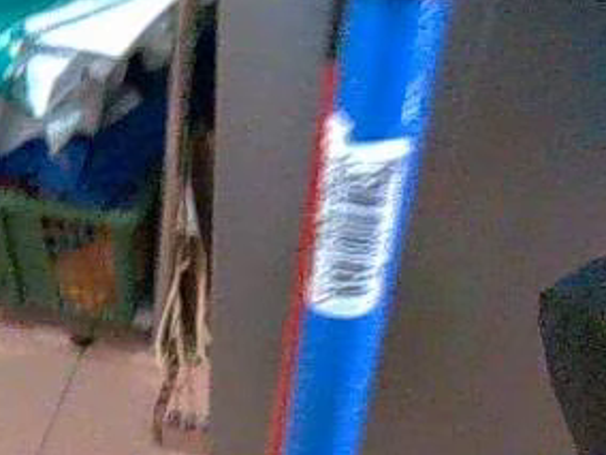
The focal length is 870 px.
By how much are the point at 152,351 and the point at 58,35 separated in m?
0.477

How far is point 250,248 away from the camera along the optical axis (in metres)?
0.622

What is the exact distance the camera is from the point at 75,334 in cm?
109.2

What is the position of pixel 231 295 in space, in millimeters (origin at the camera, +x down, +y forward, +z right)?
(52, 656, -56)

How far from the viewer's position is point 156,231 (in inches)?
38.23

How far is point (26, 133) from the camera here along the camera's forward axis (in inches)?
37.00

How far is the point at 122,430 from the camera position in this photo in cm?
99.5

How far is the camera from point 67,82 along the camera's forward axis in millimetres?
751

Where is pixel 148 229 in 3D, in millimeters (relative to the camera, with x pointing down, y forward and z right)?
(3, 965, -177)

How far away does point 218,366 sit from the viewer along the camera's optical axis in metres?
0.710

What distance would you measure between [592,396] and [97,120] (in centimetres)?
83.2

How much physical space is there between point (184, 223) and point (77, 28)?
245 millimetres

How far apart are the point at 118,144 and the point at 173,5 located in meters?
0.208

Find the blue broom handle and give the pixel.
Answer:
[336, 383]

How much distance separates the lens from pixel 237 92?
539 millimetres
